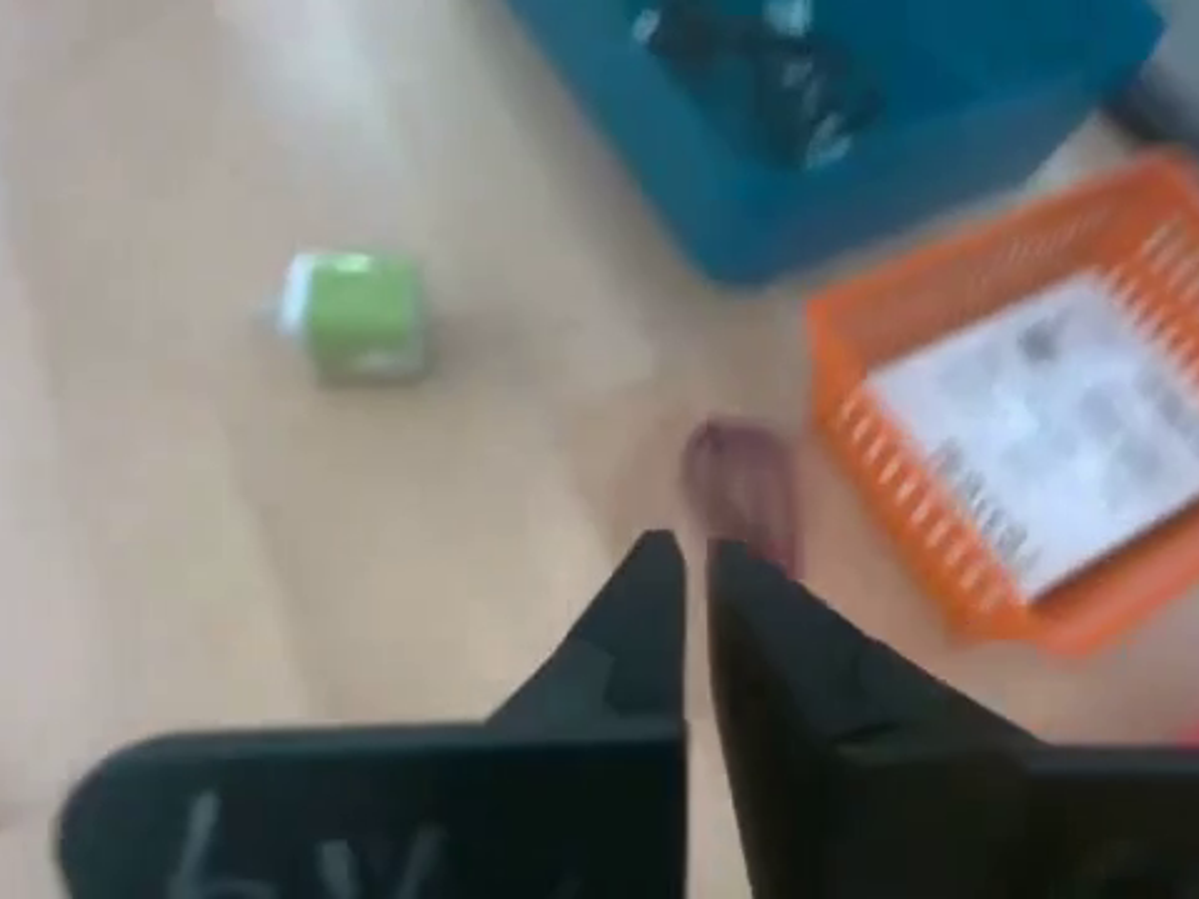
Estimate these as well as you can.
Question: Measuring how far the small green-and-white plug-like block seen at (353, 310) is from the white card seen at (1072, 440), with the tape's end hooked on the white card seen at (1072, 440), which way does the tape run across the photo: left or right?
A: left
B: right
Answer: A: left

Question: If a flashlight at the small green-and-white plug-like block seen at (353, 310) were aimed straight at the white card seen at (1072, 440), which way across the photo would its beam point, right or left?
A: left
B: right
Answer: B: right

